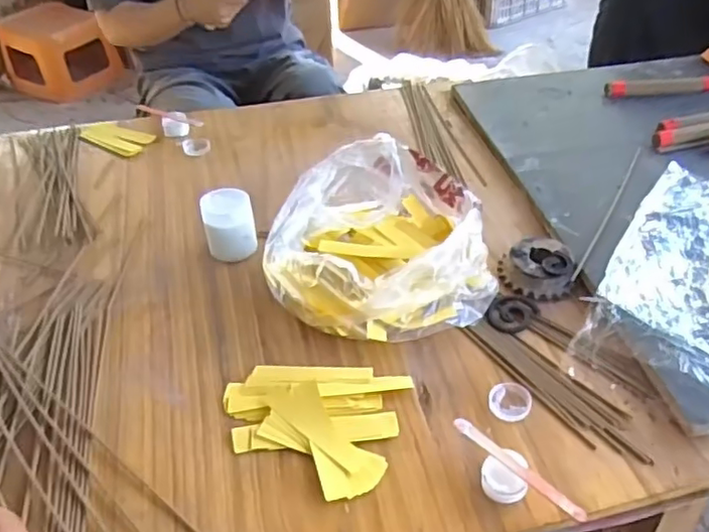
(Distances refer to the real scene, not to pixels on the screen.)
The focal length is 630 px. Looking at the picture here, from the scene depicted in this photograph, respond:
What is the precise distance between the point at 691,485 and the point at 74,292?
0.613 m

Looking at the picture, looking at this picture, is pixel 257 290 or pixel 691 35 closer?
pixel 257 290

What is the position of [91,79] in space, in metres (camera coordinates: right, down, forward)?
(-0.778, -0.554, 1.931)

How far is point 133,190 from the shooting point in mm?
830

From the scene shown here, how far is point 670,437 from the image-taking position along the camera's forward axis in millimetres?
523

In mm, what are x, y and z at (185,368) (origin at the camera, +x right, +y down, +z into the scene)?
(-158, 96, 607)

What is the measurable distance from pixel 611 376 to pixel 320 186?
35.4cm

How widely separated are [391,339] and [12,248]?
45.5 cm

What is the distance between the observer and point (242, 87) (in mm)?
1229

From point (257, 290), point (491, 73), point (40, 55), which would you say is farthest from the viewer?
point (40, 55)

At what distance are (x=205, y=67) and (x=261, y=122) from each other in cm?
37.0

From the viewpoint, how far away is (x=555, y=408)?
1.813 feet

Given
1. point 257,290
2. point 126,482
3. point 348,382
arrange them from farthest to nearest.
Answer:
point 257,290
point 348,382
point 126,482

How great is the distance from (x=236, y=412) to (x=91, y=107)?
1579mm

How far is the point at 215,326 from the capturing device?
0.647 meters

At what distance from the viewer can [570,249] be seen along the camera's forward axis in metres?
0.685

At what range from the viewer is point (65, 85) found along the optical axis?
1.907 m

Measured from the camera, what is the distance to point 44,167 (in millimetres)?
868

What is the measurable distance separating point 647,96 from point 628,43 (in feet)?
1.346

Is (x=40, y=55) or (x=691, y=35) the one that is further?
(x=40, y=55)

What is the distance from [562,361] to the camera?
1.931ft

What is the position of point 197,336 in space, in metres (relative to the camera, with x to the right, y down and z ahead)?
(-0.155, 0.069, 0.639)

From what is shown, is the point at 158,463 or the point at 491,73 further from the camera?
the point at 491,73
